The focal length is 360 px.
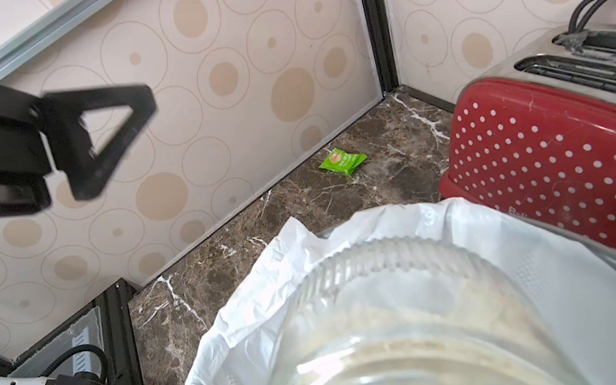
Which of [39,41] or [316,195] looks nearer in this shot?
[39,41]

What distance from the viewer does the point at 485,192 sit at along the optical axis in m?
0.496

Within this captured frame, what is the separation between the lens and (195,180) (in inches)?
28.38

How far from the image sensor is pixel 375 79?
2.825 ft

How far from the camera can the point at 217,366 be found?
213 mm

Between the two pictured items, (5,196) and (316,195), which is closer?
(5,196)

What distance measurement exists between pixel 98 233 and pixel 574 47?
0.766 metres

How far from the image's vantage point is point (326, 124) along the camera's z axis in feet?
2.766

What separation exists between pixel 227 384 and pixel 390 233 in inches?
5.35

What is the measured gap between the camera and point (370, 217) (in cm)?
23.3

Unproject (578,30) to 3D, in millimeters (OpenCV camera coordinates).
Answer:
(298, -167, 448)

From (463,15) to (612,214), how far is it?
1.246ft

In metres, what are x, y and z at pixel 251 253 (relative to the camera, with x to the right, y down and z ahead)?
(-0.107, 0.106, 0.644)

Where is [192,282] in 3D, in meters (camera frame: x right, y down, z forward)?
(-0.222, 0.161, 0.647)

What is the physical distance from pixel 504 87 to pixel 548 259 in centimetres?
27.2

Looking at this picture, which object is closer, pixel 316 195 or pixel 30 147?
pixel 30 147

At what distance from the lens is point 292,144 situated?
2.669ft

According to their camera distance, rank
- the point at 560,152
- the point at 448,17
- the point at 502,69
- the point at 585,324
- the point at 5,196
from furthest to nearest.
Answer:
the point at 448,17
the point at 502,69
the point at 560,152
the point at 585,324
the point at 5,196

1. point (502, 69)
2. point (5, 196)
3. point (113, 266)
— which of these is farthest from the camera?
point (113, 266)

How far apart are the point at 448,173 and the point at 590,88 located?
0.685 feet

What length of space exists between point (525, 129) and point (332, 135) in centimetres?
49.3

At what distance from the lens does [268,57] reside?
0.694 meters

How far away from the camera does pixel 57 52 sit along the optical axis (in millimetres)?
500
